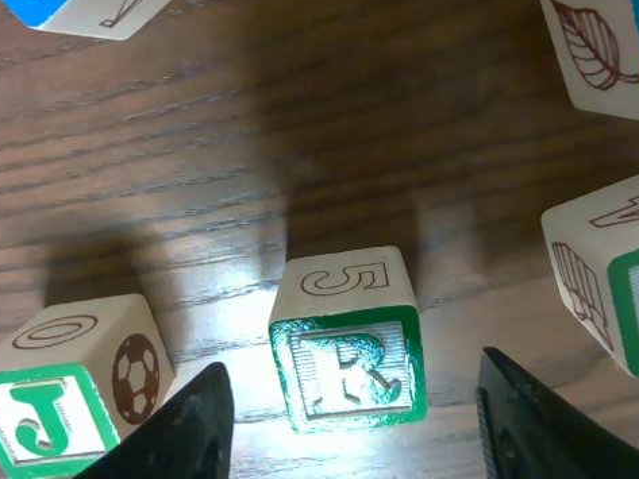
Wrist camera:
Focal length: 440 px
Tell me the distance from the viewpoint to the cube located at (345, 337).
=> The cube located at (345, 337) sits about 88 mm away.
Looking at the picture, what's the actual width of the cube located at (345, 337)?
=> 30 mm
